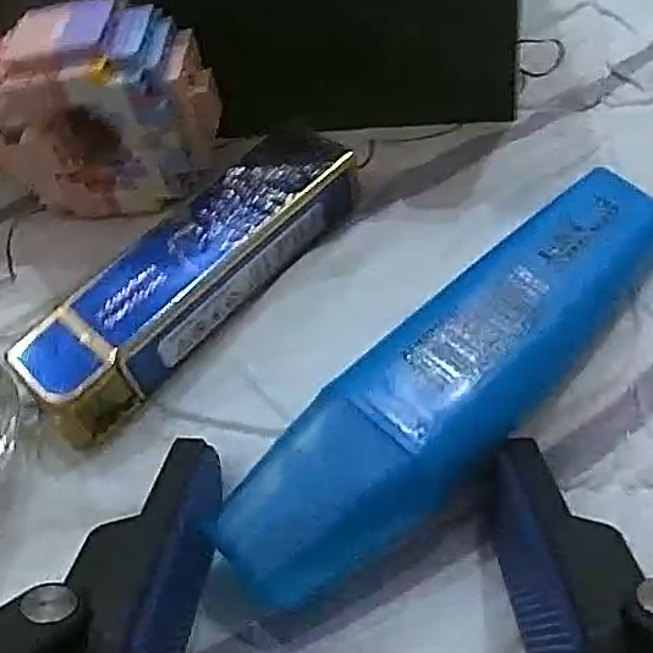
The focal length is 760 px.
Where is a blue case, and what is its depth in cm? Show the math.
Pixel: (444, 382)
Opposite edges: (387, 335), (493, 457)
Span in the image = sqrt((493 - 387)**2 + (457 - 335)**2) = 162 px
Physical span ~ 2.5 cm
Distance from the camera = focal length * physical span / span in the image = 760 * 2.5 / 162 = 11.7 cm
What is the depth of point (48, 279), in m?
0.158
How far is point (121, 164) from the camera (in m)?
0.154
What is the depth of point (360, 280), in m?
0.146
